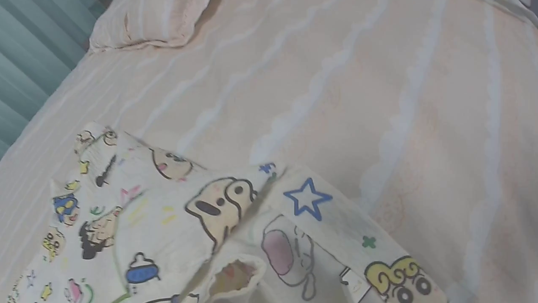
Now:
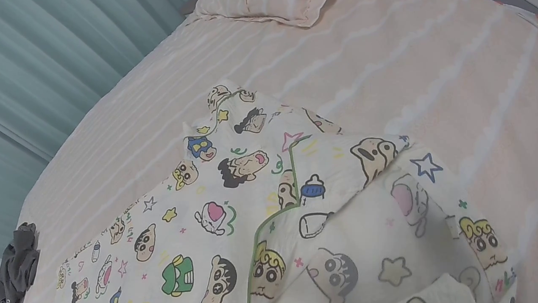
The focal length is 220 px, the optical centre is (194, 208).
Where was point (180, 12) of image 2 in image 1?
[83, 47]
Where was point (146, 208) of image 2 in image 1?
[28, 284]
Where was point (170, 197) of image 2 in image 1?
[45, 271]
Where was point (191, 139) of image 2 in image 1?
[57, 200]
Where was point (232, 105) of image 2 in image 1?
[94, 153]
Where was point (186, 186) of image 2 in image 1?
[56, 256]
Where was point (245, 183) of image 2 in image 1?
[103, 250]
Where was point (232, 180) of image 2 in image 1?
[90, 248]
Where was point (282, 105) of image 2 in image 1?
[133, 148]
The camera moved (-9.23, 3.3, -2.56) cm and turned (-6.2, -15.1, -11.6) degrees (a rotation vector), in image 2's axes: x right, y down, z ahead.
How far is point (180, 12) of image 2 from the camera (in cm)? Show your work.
Same point in image 1: (83, 47)
Lens distortion: too large to triangulate
Depth ≈ 111.8 cm
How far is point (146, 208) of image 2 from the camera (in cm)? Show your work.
Same point in image 1: (28, 284)
Lens distortion: too large to triangulate
Depth ≈ 33.2 cm
